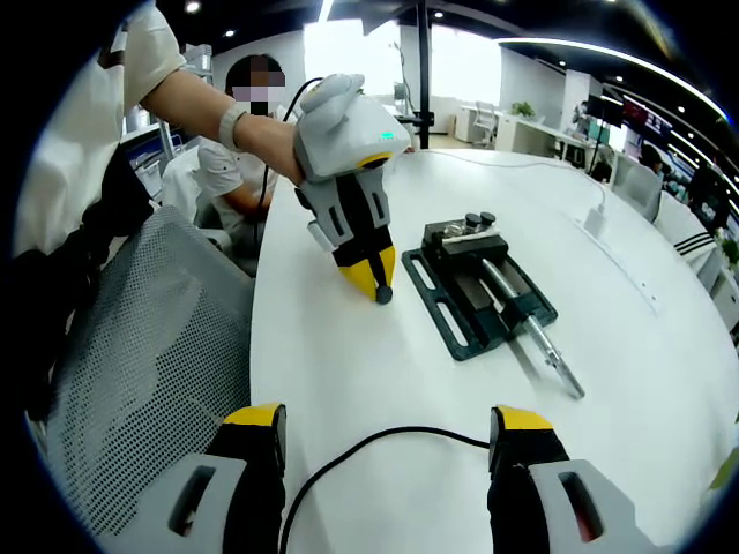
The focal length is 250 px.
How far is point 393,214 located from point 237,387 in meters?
0.323

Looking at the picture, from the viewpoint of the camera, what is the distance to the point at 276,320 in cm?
23.9

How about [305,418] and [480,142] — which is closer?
[305,418]

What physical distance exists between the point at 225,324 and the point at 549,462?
0.998 feet

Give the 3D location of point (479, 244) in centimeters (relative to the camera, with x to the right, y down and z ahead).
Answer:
(10.6, -5.0, 24.3)

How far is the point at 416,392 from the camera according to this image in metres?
0.183

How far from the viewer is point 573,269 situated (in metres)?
0.276

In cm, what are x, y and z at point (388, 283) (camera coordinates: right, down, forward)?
(0.9, -0.8, 25.3)

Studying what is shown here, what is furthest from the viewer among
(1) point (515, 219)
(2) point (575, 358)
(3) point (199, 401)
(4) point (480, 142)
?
(4) point (480, 142)

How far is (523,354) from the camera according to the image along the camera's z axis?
0.198 metres

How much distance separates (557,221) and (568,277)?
0.178 meters

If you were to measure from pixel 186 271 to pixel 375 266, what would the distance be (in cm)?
21.2

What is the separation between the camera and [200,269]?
224 mm

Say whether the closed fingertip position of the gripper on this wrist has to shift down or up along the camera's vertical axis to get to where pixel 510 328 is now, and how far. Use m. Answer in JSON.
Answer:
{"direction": "up", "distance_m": 0.029}

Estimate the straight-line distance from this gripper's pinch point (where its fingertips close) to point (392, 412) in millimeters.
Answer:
58

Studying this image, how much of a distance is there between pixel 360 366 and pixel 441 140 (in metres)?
4.609

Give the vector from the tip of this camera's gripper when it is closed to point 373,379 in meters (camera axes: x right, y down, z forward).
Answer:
(-0.010, 0.011, 0.068)

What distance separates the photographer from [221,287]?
9.80 inches

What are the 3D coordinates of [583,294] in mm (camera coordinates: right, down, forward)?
(269, 5, 242)

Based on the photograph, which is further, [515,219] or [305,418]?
[515,219]

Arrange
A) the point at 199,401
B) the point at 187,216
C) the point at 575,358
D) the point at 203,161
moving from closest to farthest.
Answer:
the point at 199,401
the point at 575,358
the point at 203,161
the point at 187,216

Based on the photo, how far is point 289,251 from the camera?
321 millimetres

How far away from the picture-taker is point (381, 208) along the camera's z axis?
9.12 inches

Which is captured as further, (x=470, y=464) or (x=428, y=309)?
(x=428, y=309)

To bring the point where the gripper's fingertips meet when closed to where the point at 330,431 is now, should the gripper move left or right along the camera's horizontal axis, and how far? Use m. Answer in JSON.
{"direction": "left", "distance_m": 0.042}

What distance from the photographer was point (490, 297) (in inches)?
8.43

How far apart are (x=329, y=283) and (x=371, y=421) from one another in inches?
6.24
